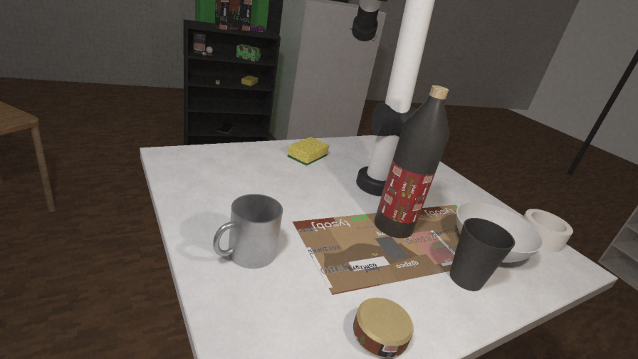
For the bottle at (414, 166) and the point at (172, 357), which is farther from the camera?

the point at (172, 357)

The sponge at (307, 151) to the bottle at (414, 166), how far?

approximately 36.4 centimeters

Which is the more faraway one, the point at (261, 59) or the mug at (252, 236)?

the point at (261, 59)

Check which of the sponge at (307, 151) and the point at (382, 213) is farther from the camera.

the sponge at (307, 151)

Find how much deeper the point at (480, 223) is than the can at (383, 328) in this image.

approximately 16.4 centimeters

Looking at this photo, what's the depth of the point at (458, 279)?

approximately 67.8 centimeters

